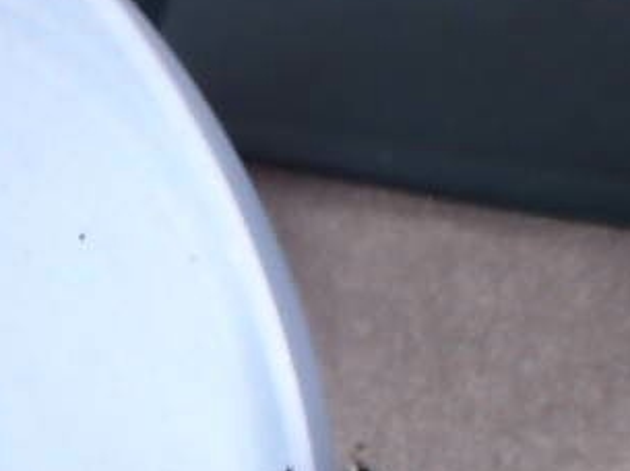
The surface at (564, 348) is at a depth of 275 mm.
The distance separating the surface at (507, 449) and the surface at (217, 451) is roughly 142 mm.
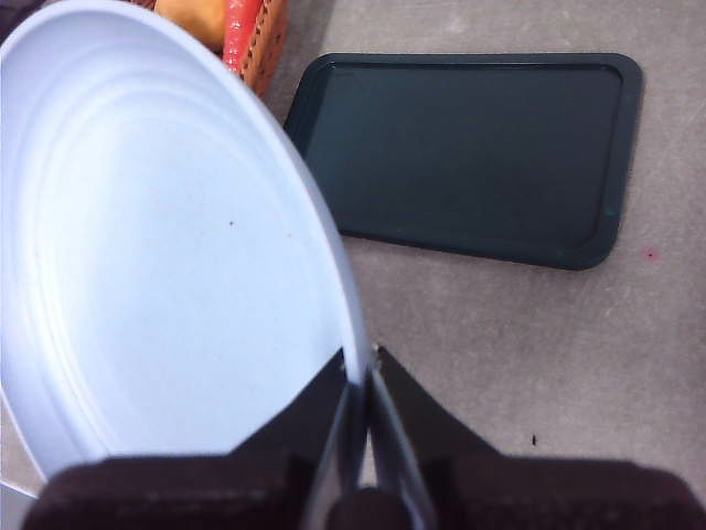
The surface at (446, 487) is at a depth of 62 mm.
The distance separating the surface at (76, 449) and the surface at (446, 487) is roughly 206 mm.
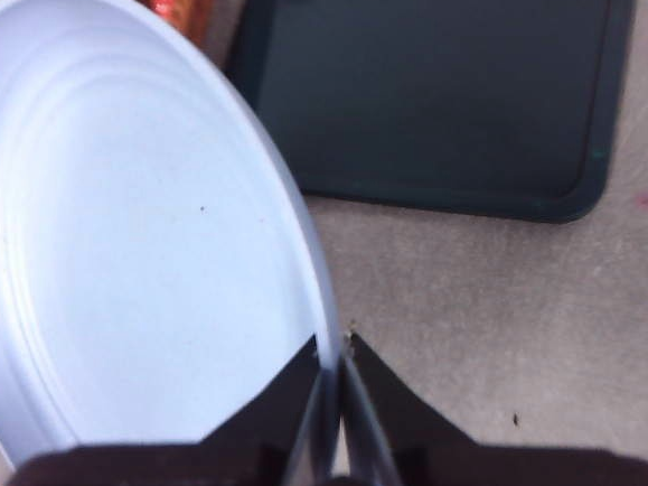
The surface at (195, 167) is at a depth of 161 mm.
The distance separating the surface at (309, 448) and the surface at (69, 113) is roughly 149 mm.
